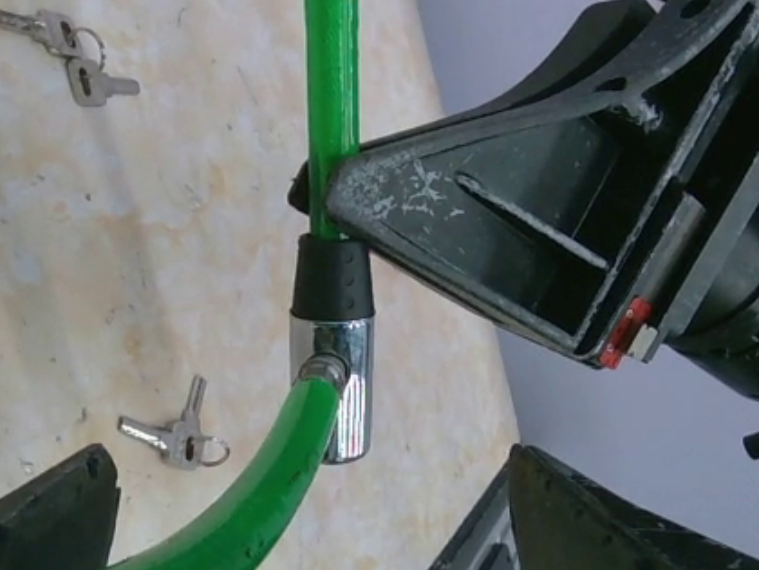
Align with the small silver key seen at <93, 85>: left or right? Left.
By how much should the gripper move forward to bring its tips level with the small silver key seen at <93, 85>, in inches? 7.7 inches.
